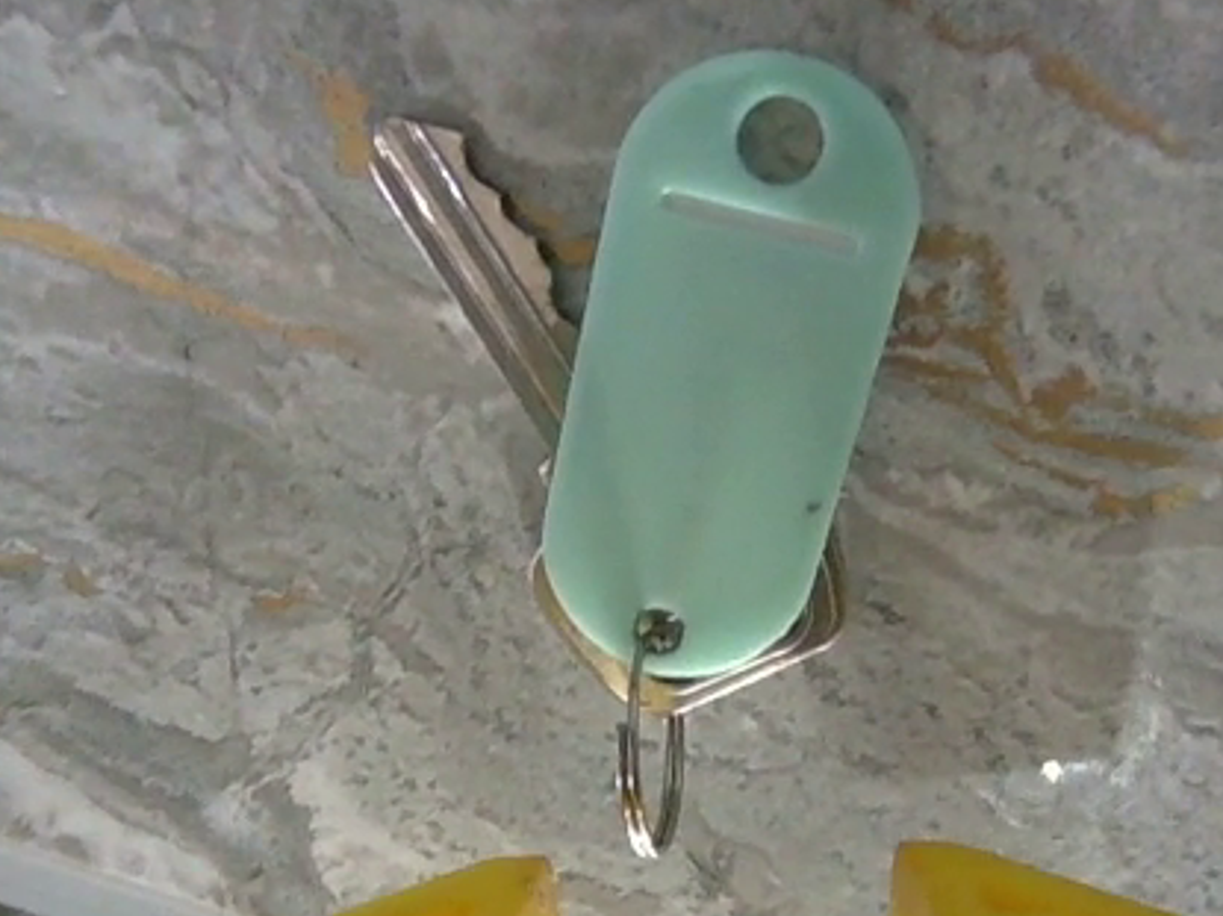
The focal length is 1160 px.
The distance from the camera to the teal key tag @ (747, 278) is 3.3 inches.
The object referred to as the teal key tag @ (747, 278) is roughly 1.9 inches long.
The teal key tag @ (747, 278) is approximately 0.9 inches in width.
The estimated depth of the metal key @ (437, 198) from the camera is 3.4 inches.
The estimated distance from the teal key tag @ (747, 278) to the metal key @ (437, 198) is 1.0 inches.
